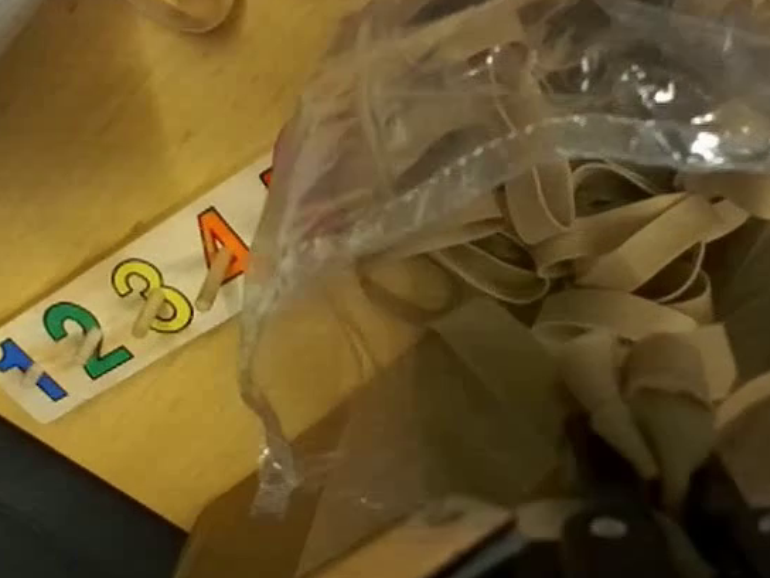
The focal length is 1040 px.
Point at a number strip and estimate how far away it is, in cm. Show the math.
Location: (123, 308)
Opposite edges: (115, 252), (177, 349)
Size in pixels = √((177 - 115)² + (349 - 252)²) = 115 px
Actual size ≈ 5.3 cm
Distance from the camera = focal length × actual size / size in pixels = 1040 × 5.3 / 115 = 47.9 cm
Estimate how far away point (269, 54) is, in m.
0.410
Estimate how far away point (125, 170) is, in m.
0.446
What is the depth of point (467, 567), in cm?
11.7
